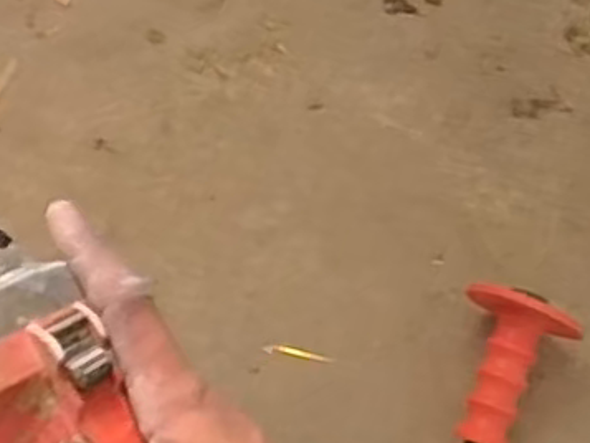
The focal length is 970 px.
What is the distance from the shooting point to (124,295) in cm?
33.1

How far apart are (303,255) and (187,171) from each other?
4.06 inches

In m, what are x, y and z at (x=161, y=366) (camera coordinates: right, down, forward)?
(-0.043, 0.047, 0.323)

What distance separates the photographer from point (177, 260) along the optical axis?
66.1 cm

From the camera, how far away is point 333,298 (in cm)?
65.2

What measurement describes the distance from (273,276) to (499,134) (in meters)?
0.193

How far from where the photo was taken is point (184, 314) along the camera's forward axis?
64.7 cm

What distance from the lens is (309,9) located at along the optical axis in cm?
74.3

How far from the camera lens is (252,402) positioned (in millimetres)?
630

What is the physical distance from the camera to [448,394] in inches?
24.23

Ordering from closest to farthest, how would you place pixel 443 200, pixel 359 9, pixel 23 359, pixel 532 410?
pixel 23 359, pixel 532 410, pixel 443 200, pixel 359 9

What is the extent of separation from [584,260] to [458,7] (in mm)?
225

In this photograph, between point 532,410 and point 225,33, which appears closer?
point 532,410

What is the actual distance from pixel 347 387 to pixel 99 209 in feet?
0.685

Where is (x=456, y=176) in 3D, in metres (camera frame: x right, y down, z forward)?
(0.115, -0.032, 0.678)

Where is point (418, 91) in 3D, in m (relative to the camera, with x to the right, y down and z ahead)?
(0.091, -0.096, 0.705)

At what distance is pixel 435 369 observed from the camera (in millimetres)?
624

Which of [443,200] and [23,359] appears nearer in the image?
[23,359]

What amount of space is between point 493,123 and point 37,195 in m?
0.325

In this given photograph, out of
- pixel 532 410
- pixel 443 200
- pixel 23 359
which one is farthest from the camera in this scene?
pixel 443 200

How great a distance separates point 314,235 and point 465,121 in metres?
0.140

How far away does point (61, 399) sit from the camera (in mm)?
310

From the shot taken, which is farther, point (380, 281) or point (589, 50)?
point (589, 50)
